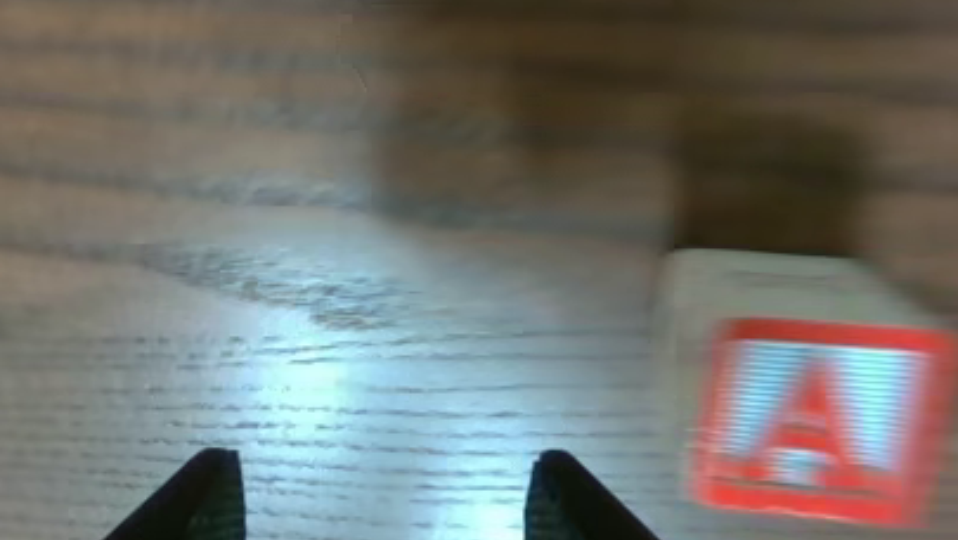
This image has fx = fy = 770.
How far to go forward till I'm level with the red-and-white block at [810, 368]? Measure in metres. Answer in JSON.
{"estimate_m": 0.024}

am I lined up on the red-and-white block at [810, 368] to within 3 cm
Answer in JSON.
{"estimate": false}

